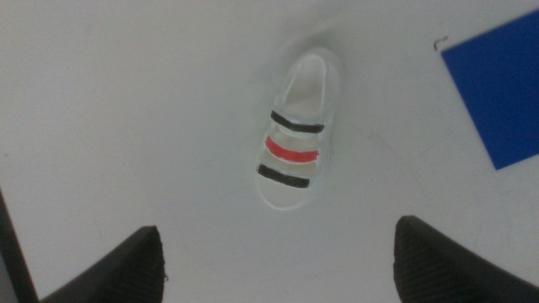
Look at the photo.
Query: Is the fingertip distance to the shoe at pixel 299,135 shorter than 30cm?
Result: Yes.
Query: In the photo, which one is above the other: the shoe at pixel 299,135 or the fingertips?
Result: The shoe at pixel 299,135.
